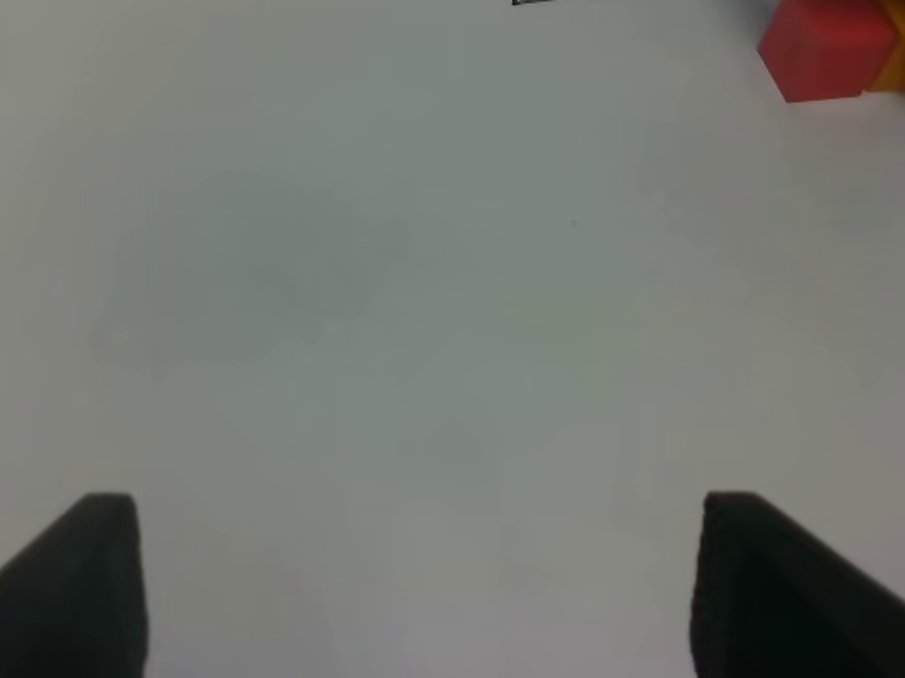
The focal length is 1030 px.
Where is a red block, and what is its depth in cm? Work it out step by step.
Position in the image: (830, 38)
Endpoints: (760, 47), (896, 35)
Apparent size = √((896 − 760)² + (47 − 35)²) = 137 px
Real size ≈ 6.1 cm
Depth = focal length × real size ÷ apparent size = 1030 × 6.1 ÷ 137 = 45.9 cm
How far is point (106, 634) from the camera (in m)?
0.107
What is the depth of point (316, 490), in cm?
36.4
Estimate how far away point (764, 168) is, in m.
0.470
